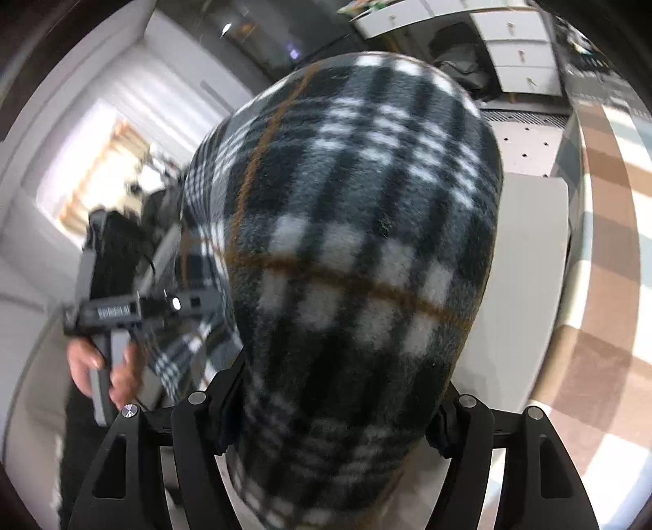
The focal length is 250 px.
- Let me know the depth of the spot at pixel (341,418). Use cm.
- 5.7 centimeters
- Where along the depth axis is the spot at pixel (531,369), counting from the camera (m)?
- 0.093 meters
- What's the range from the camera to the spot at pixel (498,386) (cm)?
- 9.9 centimeters
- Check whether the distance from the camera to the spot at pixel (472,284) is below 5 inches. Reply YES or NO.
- YES
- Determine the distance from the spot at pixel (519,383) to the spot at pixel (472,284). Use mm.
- 86 millimeters
